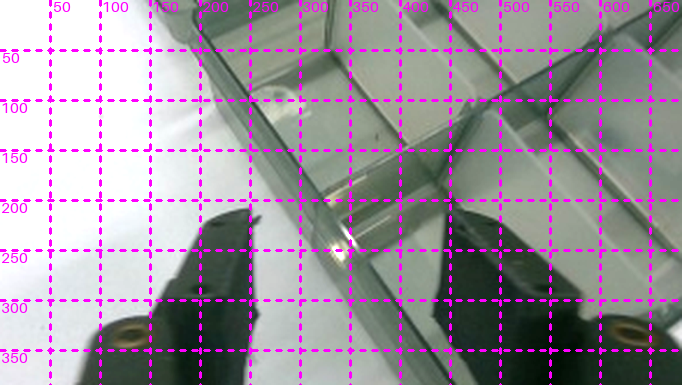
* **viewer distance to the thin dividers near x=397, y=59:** 14.9 cm
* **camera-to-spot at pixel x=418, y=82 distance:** 14.6 cm
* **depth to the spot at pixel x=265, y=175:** 16.0 cm
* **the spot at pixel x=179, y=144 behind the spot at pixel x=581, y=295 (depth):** 9.4 cm
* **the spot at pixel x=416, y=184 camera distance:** 15.5 cm
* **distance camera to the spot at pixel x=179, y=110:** 17.0 cm
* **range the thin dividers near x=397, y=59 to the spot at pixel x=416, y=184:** 3.7 cm
